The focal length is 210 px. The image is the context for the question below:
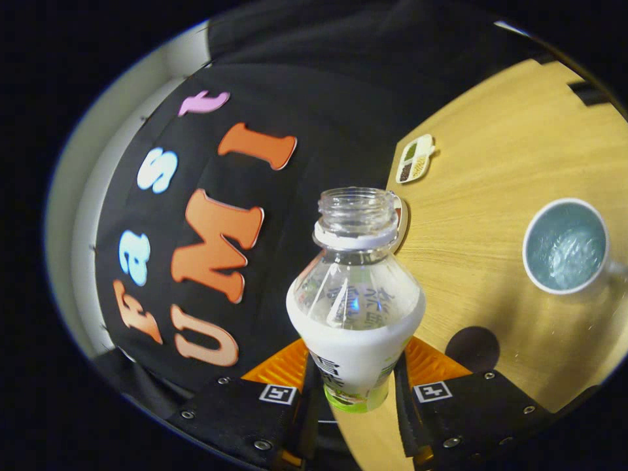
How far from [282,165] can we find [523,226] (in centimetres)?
76.3

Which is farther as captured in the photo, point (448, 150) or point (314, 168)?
point (314, 168)

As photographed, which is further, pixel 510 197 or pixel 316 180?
pixel 316 180

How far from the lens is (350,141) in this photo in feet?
2.641

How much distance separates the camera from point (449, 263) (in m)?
0.324

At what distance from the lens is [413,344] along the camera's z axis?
0.103m

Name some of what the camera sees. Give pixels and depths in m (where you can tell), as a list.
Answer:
- clear plastic bottle (354, 308)
- dark round coaster (473, 348): 0.194 m
- wooden table (488, 196): 0.270 m
- light blue cup (564, 246)
- small white tray (415, 158): 0.575 m

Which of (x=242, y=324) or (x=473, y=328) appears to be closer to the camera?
(x=473, y=328)

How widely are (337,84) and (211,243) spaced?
1024 millimetres

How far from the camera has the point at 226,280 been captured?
0.699 m

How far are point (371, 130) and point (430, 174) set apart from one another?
0.486 m

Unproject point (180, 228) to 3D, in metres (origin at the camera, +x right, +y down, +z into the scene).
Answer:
(-0.519, -0.036, 0.712)

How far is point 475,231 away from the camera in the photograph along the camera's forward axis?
0.927ft

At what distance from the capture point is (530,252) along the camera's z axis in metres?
0.109

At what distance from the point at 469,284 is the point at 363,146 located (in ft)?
2.472

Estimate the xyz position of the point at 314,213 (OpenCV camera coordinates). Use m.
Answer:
(0.002, -0.088, 0.752)

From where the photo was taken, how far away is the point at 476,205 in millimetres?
296

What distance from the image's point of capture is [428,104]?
32.98 inches
